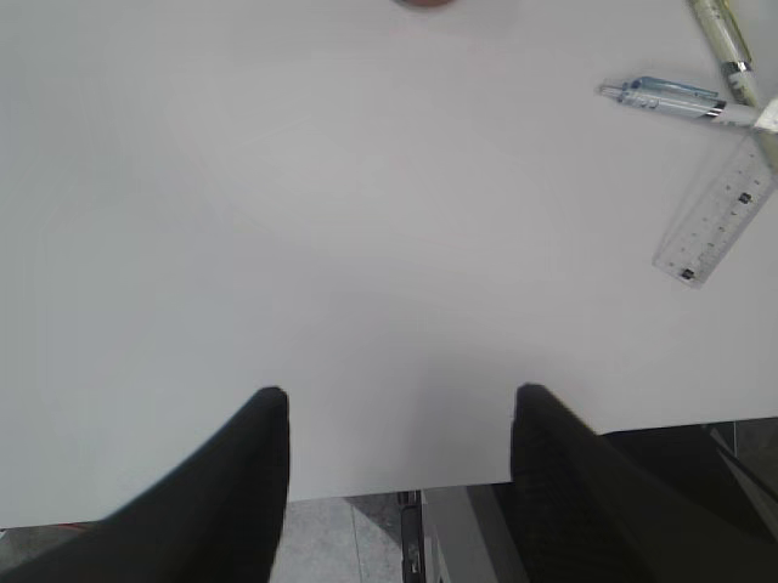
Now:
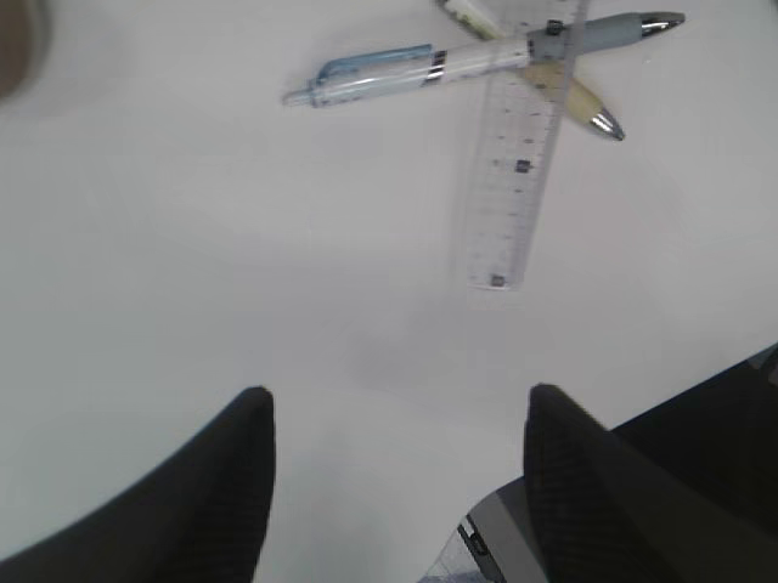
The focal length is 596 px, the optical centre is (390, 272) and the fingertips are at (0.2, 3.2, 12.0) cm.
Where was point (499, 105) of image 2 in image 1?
[747, 150]
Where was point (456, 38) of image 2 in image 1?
[726, 99]
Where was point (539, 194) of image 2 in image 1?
[746, 222]
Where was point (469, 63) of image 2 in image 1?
[738, 116]
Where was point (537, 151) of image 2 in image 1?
[759, 192]
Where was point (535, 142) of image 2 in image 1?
[760, 185]
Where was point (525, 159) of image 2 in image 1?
[749, 194]
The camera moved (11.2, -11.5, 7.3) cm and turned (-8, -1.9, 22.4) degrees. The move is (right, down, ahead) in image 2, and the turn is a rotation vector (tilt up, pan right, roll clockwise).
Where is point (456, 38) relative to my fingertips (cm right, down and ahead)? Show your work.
Same point in image 1: (726, 99)
Lens distortion: small
Corrected for the turn = (726, 99) rotated by (8, 1.9, -22.4) degrees = (659, -130)
Shift in x = 659 - 456 = 203 px
Pixels from centre = 659 - 390 = 269 px
Depth = (focal length · move right - pixels from centre · move ahead) / shift = (596 · 11.2 - 269 · 7.3) / 203 = (6675.2 - 1963.7) / 203 = 4711.5 / 203 = 23.2 cm
Right of the camera = (x - centre x) · depth / focal length = (456 - 390) · 23.2 / 596 = 2.6 cm
Down from the camera = (y - centre y) · depth / focal length = (38 - 272) · 23.2 / 596 = -9.1 cm
From the fingertips = (right, down, depth) - fingertips = (2.6, -9.1, 23.2) - (0.2, 3.2, 12.0) = (2.4, -12.3, 11.2) cm
Between the fingers? no
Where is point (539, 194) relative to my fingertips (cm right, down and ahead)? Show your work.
Same point in image 1: (746, 222)
Lens distortion: small
Corrected for the turn = (746, 222) rotated by (8, 1.9, -22.4) degrees = (722, -9)
Shift in y = -9 - 194 = -203 px
Pixels from centre = -9 - 272 = -281 px
Depth = (focal length · move down - pixels from centre · move ahead) / shift = (596 · (-11.5) - (-281) · 7.3) / (-203) = (-6854 - (-2051.3)) / (-203) = -4802.7 / (-203) = 23.7 cm
Right of the camera = (x - centre x) · depth / focal length = (539 - 390) · 23.7 / 596 = 5.9 cm
Down from the camera = (y - centre y) · depth / focal length = (194 - 272) · 23.7 / 596 = -3.1 cm
From the fingertips = (right, down, depth) - fingertips = (5.9, -3.1, 23.7) - (0.2, 3.2, 12.0) = (5.7, -6.3, 11.7) cm
Between the fingers? no
